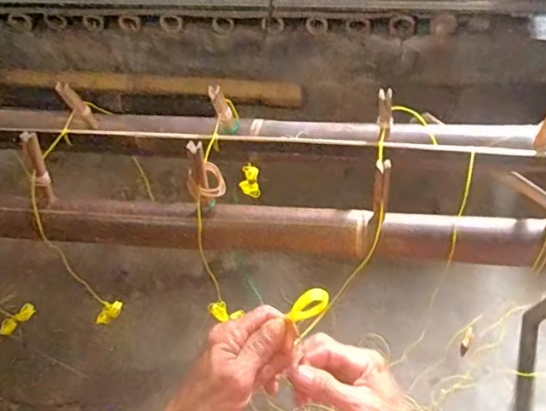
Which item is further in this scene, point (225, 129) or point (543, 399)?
point (543, 399)

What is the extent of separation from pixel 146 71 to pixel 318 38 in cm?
62.9

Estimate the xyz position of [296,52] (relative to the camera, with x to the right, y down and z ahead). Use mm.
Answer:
(78, -496, 1692)

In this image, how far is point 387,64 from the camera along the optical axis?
1.68 meters

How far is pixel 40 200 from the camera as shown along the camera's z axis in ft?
1.91

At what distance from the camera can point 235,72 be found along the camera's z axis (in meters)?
1.76

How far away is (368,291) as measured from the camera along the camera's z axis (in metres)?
1.36

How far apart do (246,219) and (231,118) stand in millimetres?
137

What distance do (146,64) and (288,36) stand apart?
0.53 m

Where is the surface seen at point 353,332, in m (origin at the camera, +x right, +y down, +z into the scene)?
(0.210, 0.330, 1.363)

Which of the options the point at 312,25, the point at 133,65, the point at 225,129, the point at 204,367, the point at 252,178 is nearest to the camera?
the point at 204,367

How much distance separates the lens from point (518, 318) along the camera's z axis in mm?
1285

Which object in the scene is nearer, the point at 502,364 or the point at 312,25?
the point at 502,364

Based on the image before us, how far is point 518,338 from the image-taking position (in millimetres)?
1281

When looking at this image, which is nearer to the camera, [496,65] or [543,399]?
[543,399]

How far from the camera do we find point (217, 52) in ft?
5.69

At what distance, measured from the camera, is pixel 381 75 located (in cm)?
170.0

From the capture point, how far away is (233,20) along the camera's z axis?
164.9 centimetres

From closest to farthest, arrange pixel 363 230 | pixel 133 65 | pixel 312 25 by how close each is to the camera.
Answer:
pixel 363 230 → pixel 312 25 → pixel 133 65

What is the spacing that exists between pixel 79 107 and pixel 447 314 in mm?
1051

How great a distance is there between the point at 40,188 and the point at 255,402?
842mm

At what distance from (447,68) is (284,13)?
56.3 cm

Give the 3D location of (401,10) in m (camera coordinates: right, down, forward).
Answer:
(0.384, -0.580, 1.542)
